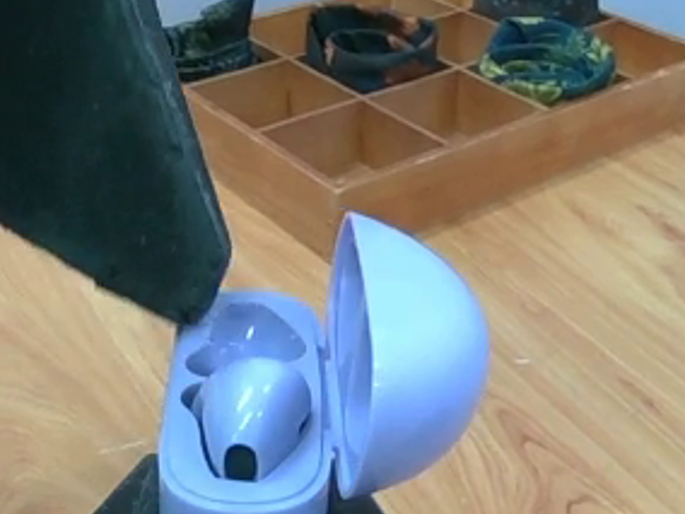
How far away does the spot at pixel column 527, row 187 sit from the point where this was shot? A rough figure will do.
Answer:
62 centimetres.
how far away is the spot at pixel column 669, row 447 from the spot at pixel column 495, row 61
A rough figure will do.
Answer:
34 centimetres.
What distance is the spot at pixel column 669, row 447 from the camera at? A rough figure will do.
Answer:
42 centimetres.
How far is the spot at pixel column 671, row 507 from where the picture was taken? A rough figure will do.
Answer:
39 centimetres.
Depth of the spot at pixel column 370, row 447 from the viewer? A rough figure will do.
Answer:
10 centimetres.
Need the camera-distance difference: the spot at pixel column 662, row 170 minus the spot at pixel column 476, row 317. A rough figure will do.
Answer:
54 centimetres.
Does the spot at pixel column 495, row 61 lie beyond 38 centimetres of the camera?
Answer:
Yes.
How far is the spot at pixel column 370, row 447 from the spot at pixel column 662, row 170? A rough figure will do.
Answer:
60 centimetres.
